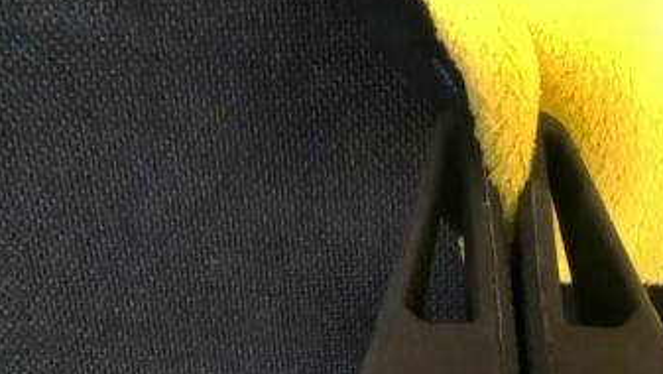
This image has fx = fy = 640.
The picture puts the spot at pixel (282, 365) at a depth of 15.0 centimetres.
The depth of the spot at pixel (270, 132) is 14.3 centimetres.
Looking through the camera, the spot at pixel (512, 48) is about 11.5 centimetres away.
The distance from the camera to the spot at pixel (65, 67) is 14.1 centimetres.
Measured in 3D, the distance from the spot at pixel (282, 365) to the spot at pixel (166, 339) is 2.7 centimetres.
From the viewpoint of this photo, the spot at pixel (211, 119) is 14.2 centimetres away.
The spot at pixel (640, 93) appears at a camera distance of 13.0 centimetres.
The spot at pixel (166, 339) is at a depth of 15.0 centimetres.
